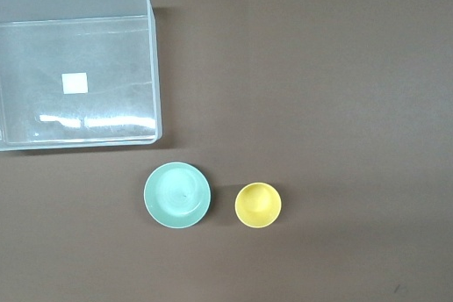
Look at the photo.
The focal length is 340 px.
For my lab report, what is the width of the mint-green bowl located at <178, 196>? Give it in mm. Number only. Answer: 125
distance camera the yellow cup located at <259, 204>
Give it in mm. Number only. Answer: 632
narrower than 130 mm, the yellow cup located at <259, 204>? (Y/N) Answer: Y.
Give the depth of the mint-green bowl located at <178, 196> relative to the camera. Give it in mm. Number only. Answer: 650
